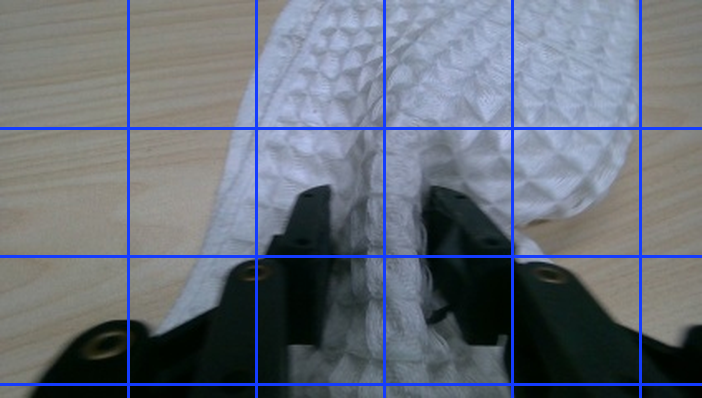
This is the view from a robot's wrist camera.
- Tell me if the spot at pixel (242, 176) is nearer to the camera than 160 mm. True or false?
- true
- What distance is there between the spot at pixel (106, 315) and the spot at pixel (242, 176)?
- 57 mm
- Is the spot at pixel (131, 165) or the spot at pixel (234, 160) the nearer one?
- the spot at pixel (234, 160)
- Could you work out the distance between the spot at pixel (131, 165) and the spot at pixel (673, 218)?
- 192 mm
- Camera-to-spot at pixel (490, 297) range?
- 71 mm
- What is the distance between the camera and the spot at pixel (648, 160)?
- 136 mm
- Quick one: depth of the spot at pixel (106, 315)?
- 103 mm
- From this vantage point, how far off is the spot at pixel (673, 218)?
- 124 mm
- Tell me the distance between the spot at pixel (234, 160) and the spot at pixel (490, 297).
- 79 mm
